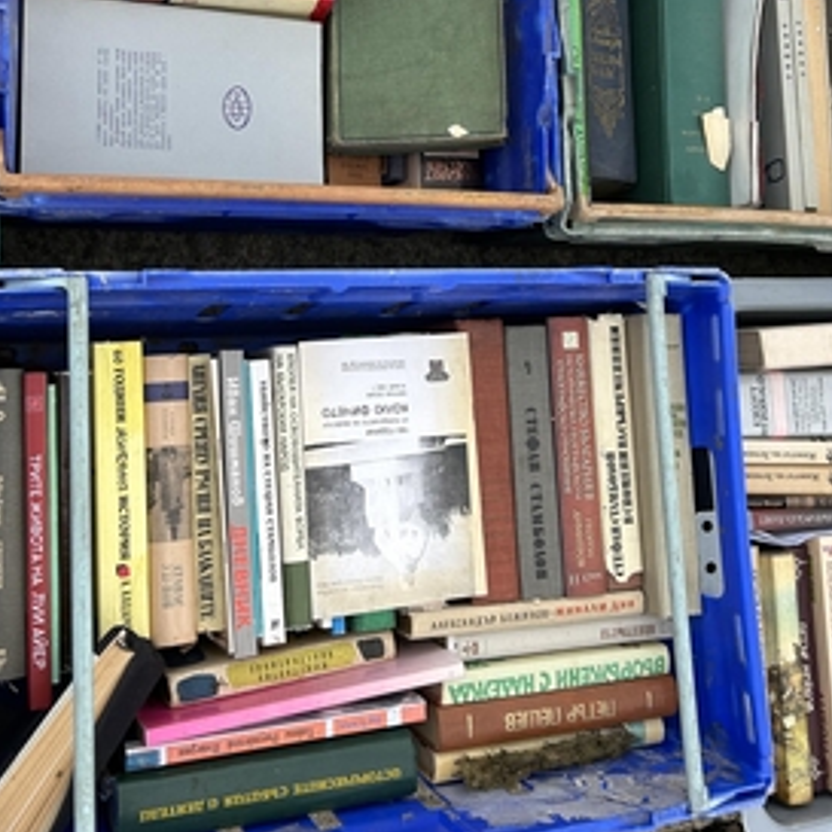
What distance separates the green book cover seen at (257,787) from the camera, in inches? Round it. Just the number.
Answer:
44
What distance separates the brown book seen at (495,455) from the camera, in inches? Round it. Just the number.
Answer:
47
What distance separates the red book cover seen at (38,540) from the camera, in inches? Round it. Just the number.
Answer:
42
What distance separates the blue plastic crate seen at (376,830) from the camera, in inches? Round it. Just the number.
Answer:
45
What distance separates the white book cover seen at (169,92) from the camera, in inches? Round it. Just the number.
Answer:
48
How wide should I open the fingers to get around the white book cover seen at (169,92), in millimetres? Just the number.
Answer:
123
